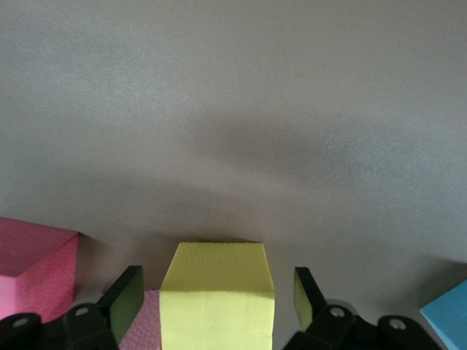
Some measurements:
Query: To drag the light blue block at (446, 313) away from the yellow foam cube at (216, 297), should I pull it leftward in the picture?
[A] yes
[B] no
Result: B
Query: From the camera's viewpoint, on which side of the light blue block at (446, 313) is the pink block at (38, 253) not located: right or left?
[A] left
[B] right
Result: B
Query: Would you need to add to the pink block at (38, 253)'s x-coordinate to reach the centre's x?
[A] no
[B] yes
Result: B
